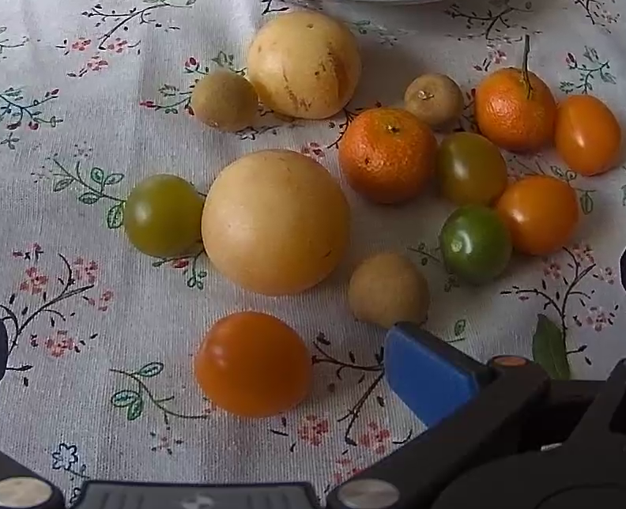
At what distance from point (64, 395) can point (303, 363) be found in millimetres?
76

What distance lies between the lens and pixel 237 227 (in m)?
0.182

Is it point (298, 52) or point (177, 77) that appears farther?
point (177, 77)

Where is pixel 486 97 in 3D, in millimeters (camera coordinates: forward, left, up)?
(239, -76, 64)

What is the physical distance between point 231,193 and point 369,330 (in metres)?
0.065

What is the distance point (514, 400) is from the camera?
0.288ft

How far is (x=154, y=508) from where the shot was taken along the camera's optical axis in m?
0.060

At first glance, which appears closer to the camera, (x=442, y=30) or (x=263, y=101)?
(x=263, y=101)

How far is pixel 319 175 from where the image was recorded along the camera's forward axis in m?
0.192

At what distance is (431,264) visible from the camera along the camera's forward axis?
215 mm

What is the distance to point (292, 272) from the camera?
0.186m

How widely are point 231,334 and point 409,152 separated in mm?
93

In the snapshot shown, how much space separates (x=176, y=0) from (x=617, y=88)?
238mm

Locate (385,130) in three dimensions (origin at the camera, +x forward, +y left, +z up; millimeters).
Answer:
(209, -27, 44)

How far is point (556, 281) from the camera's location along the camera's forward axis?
0.216m

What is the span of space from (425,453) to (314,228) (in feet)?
0.379

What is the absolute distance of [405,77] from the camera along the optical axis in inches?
10.45

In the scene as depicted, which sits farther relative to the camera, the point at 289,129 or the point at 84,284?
the point at 289,129

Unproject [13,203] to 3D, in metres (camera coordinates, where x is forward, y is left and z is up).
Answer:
(0.206, 0.115, 0.018)

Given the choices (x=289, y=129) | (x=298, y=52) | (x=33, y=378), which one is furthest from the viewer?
(x=289, y=129)

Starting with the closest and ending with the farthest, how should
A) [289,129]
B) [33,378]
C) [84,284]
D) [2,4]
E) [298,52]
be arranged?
[33,378] < [84,284] < [298,52] < [289,129] < [2,4]

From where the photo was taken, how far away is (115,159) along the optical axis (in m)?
0.222

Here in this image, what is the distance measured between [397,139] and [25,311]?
0.146 meters
